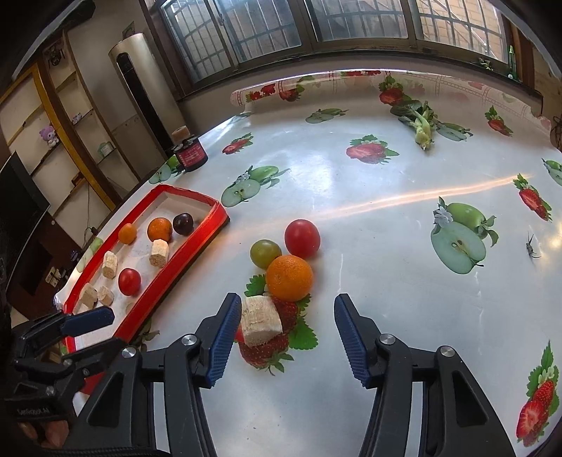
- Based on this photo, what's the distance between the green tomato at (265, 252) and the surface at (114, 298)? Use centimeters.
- Around 23.8 cm
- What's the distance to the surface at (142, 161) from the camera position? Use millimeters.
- Around 1698 mm
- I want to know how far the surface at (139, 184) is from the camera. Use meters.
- Around 1.375 m
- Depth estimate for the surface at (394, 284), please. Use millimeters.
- Around 150 mm
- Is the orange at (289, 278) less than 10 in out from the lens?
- Yes
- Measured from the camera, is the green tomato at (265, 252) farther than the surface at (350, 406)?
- Yes
